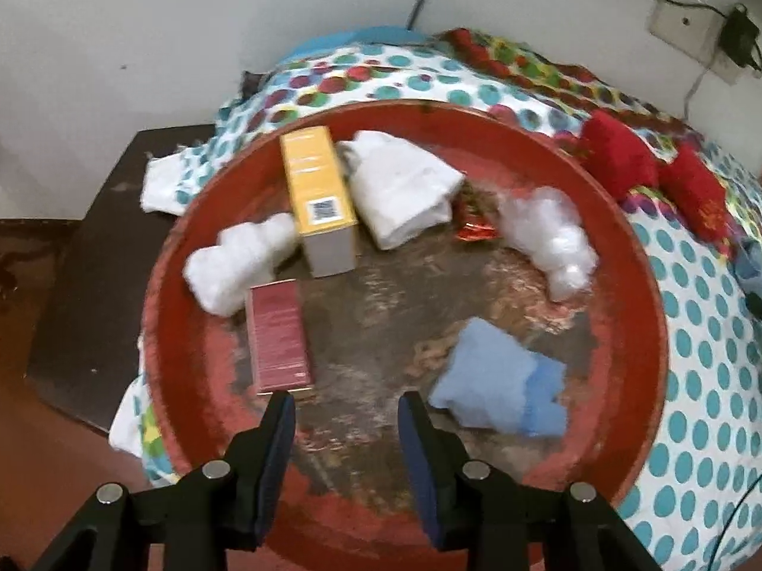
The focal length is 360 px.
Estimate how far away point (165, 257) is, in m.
0.204
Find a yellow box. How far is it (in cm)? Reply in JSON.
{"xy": [323, 210], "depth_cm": 19.2}
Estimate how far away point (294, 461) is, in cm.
18.8
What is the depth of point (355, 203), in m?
0.224
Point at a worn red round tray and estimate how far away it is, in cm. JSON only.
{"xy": [346, 534], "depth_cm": 16.8}
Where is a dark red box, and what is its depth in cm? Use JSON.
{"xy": [274, 309], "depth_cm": 19.3}
